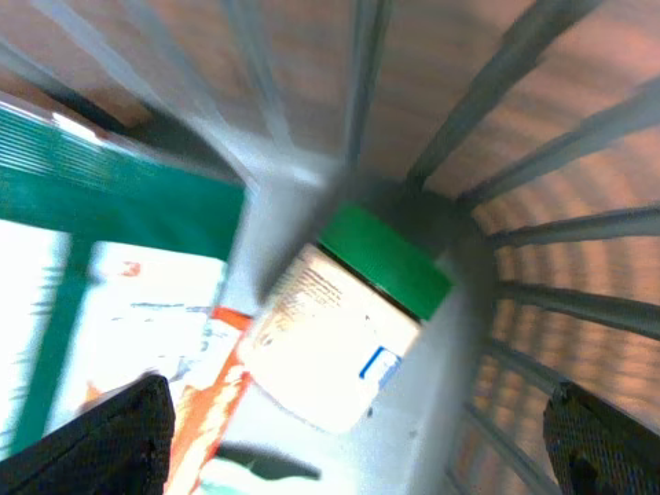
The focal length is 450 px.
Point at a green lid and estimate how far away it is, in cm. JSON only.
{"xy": [389, 261], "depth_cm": 19.3}
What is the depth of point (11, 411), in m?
0.176
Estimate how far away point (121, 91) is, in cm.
19.7
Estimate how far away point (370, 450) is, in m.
0.253
